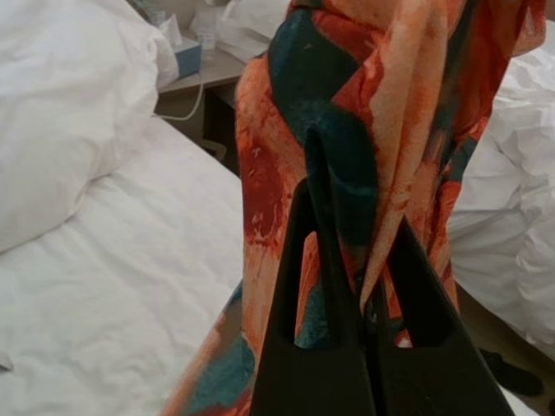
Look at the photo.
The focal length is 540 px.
Compared with the spot at pixel column 141, row 373, the spot at pixel column 531, row 226 is farther from the lens by 299 mm.
Compared with the spot at pixel column 11, row 279, the spot at pixel column 160, row 203 is farther from the lens by 182 mm.
Compared with the spot at pixel column 99, row 229, the spot at pixel column 510, row 177 is farther from the lens by 155 mm.
The distance between the lens and the spot at pixel column 91, row 185 is 1024 mm.
From the spot at pixel column 160, row 203 to the spot at pixel column 99, row 229 it is 124 mm.
